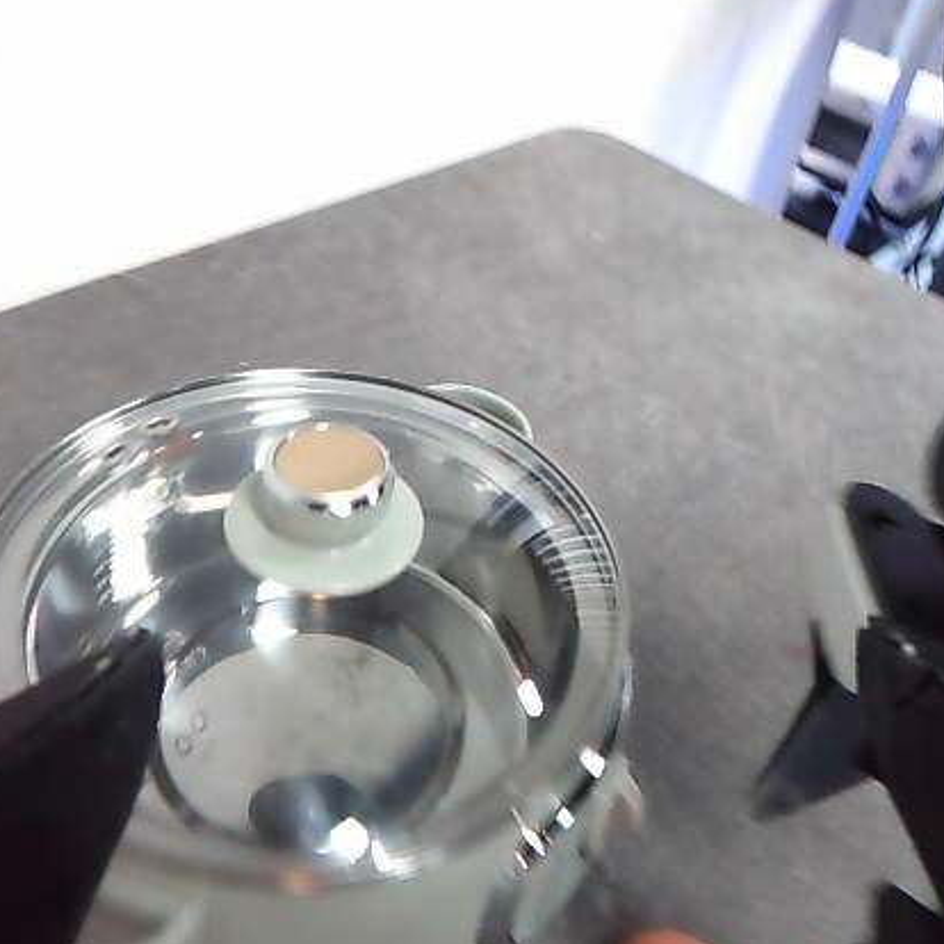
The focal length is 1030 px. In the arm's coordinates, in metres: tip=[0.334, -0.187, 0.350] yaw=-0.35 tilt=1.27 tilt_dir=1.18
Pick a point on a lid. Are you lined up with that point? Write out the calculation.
Lid: pixel (110, 587)
Spot straight below the gripper: below the image
Gap right in the image ~ -0.139 m
Gap up in the image ~ 0.211 m
Image right, in the arm's axes = (cos(yaw), sin(yaw)) = (cos(-0.35), sin(-0.35)) = (0.939, -0.343)
Image up, in the arm's axes = (-sin(yaw), cos(yaw)) = (0.343, 0.939)
Move = gap right * image right + gap up * image up = -0.139 * (0.939, -0.343) + 0.211 * (0.343, 0.939) = (-0.058, 0.246) m
New position = tip + move = (0.334, -0.187) + (-0.058, 0.246) = (0.276, 0.059) m
Distance to move = sqrt((-0.058)**2 + 0.246**2) = 0.253 m
Lined up (within 0.02 m)? 0.253 >= 0.02, so no
